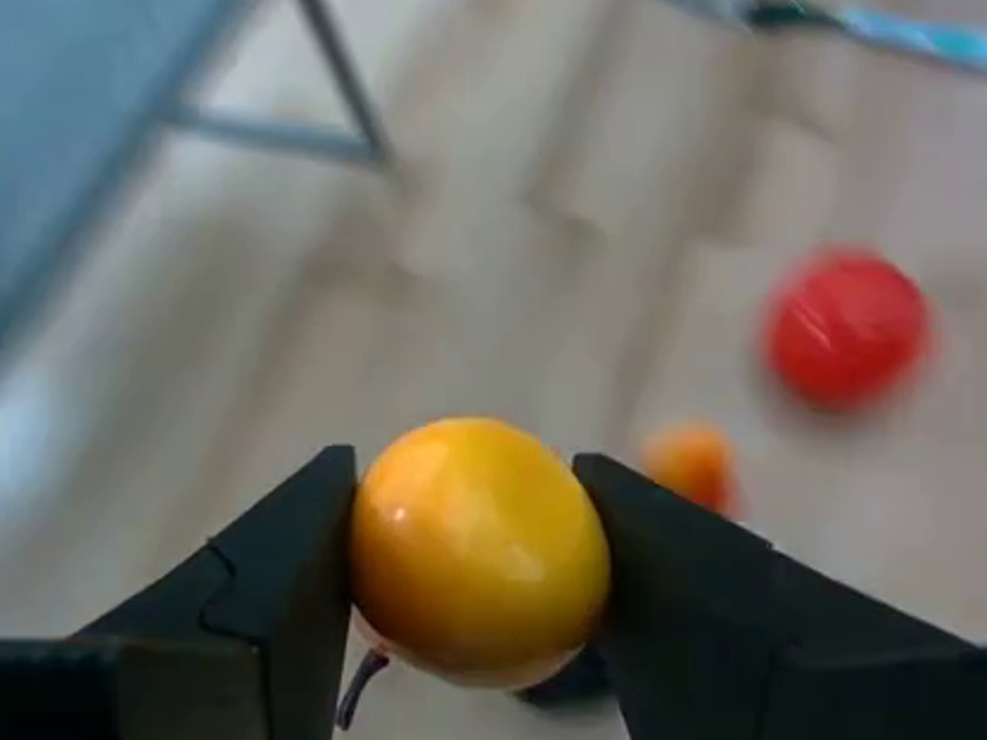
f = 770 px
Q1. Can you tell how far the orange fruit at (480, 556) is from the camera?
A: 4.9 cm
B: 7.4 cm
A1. B: 7.4 cm

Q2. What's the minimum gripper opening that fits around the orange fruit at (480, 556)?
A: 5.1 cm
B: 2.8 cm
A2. B: 2.8 cm

